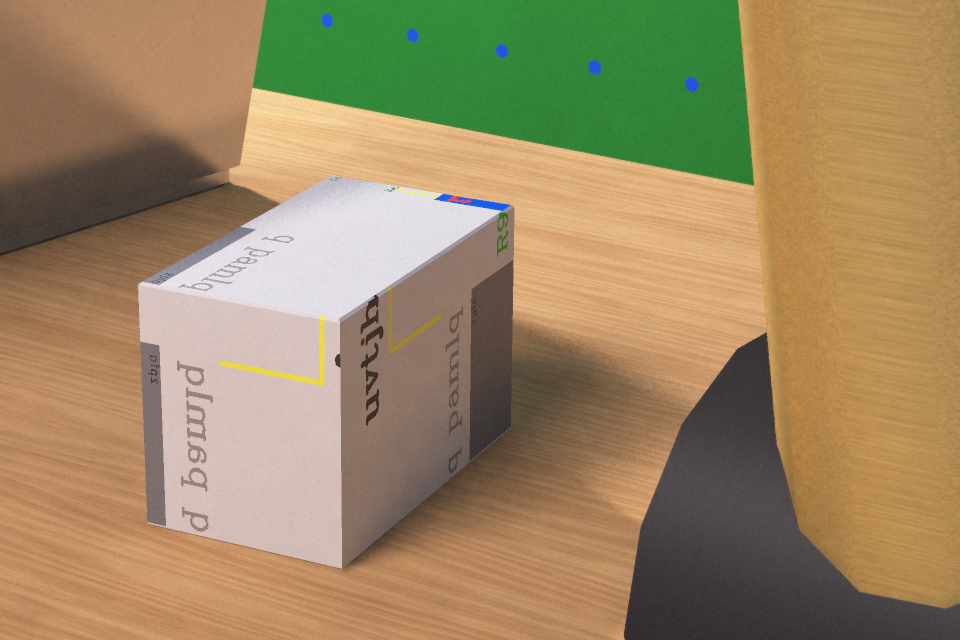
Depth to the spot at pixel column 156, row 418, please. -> 72.8 cm
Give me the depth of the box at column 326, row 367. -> 69.7 cm
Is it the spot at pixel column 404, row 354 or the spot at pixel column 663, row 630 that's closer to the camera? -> the spot at pixel column 663, row 630
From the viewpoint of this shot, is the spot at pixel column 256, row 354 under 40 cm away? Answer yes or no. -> no
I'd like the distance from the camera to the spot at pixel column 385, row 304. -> 71.4 cm
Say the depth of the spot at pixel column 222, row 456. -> 72.2 cm
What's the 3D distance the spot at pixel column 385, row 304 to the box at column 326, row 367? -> 2.9 cm
